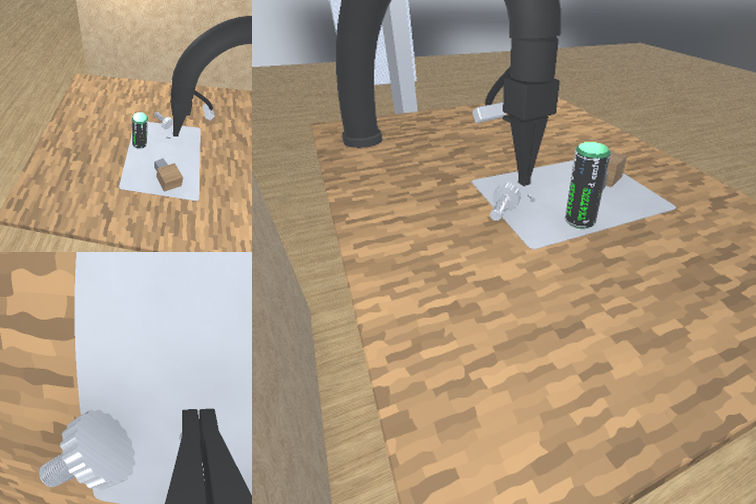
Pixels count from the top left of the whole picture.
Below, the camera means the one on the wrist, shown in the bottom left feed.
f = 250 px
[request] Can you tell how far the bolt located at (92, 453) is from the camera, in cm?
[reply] ~13.3 cm.
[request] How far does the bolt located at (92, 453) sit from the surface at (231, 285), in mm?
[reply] ~114 mm.
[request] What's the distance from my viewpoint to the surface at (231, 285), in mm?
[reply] ~103 mm.
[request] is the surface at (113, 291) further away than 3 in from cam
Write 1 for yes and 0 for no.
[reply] 1
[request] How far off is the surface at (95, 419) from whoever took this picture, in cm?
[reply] ~15.0 cm.
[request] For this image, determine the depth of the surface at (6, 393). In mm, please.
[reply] ~174 mm.
